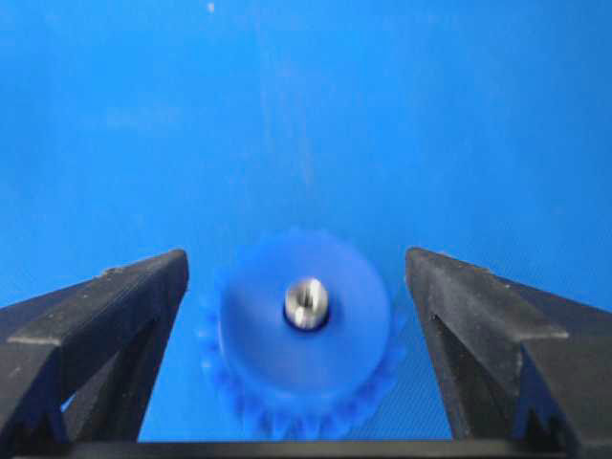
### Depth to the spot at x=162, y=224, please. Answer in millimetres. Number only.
231

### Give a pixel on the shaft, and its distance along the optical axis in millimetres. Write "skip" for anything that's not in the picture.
x=306, y=302, 173mm

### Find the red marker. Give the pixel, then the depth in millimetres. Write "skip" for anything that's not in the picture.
skip

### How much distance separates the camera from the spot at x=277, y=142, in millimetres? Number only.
248

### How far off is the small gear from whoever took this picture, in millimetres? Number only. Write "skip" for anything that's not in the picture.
174

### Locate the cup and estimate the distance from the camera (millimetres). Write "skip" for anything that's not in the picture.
skip

